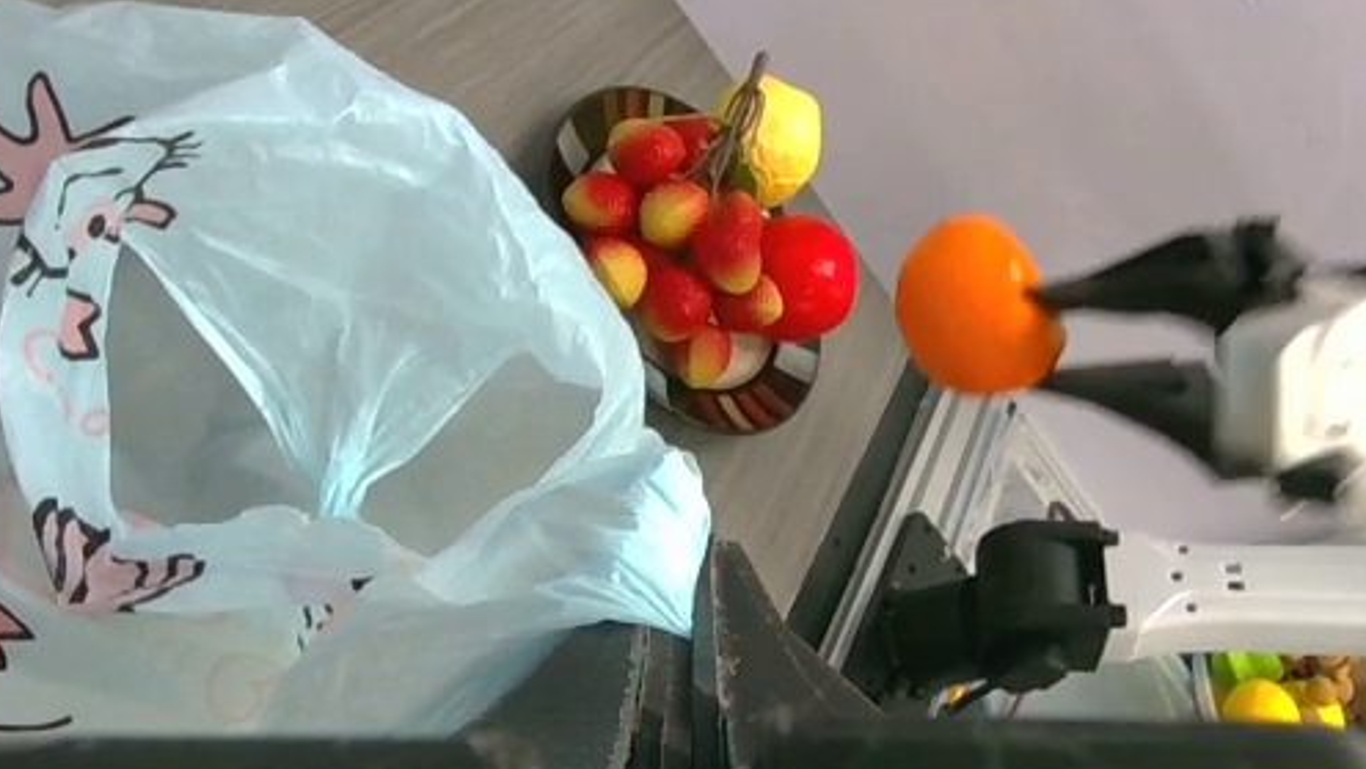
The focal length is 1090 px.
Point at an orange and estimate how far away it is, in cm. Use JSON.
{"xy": [976, 307], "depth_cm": 45.5}
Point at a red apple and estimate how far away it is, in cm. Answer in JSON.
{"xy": [808, 274], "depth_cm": 62.2}
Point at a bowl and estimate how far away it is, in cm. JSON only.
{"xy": [764, 392], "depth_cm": 65.6}
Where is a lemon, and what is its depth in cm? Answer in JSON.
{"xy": [775, 130], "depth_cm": 63.7}
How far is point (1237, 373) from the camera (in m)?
0.331
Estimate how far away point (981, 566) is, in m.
0.629
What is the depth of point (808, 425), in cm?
71.2
